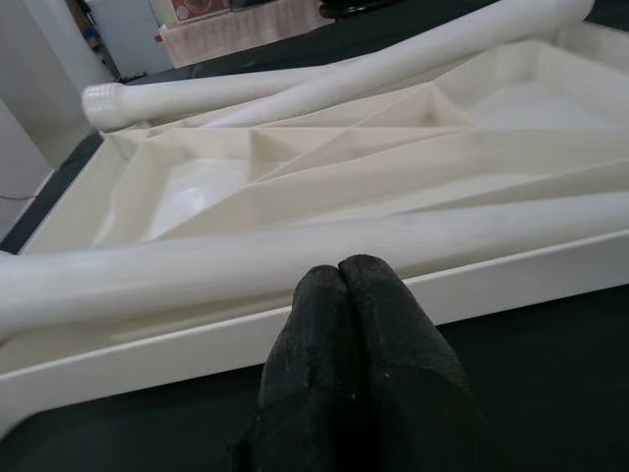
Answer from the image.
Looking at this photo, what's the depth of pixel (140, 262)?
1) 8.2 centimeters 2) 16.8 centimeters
2
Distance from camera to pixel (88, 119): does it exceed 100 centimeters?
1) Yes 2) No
2
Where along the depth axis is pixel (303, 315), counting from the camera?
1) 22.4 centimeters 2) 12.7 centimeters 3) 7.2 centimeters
3
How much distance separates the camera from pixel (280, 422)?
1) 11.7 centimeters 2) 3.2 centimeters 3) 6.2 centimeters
3
